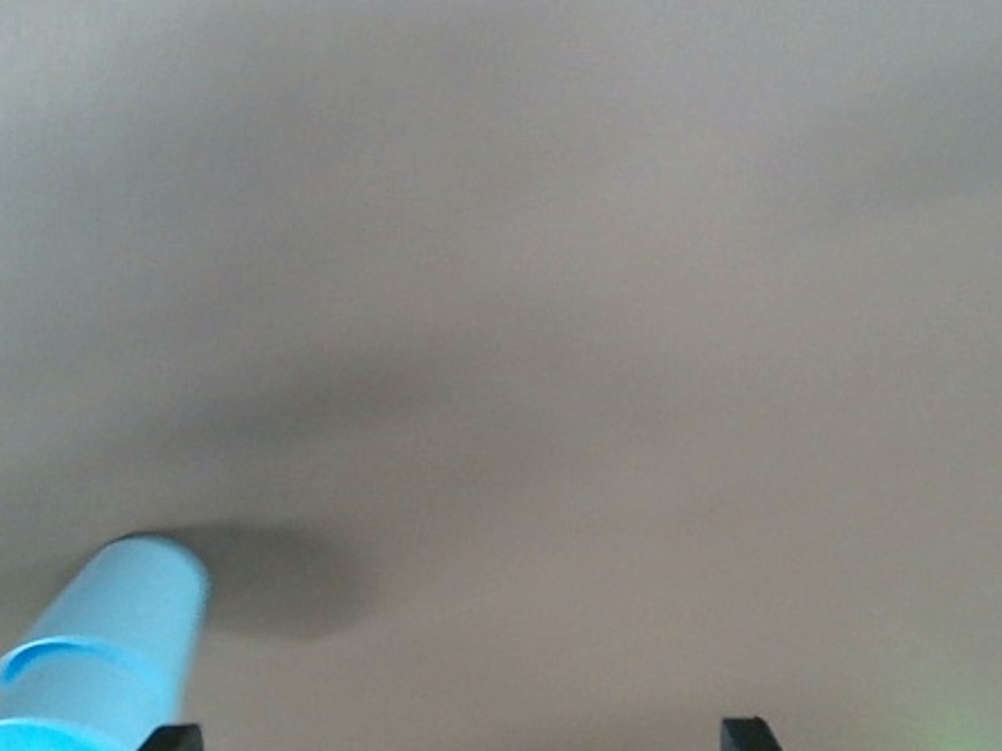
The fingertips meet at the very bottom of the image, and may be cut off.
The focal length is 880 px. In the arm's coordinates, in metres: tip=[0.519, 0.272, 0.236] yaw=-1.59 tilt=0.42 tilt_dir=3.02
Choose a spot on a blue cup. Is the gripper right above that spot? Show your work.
Blue cup: at (96, 675)
Where the gripper would land: (517, 275)
Error right in the picture ≈ -0.163 m
Error up in the picture ≈ -0.125 m
Picture right, in the arm's axes = (cos(yaw), sin(yaw)) = (cos(-1.59), sin(-1.59)) = (-0.019, -1.000)
Picture up, in the arm's axes = (-sin(yaw), cos(yaw)) = (1.000, -0.019)
Move = error right × picture right + error up × picture up = -0.163 × (-0.019, -1.000) + (-0.125) × (1.000, -0.019) = (-0.122, 0.165) m
New position = tip + move = (0.519, 0.272) + (-0.122, 0.165) = (0.397, 0.437) m
Distance to move = √((-0.122)² + 0.165²) = 0.205 m
Lined up (within 0.02 m)? 0.205 ≥ 0.02, so no
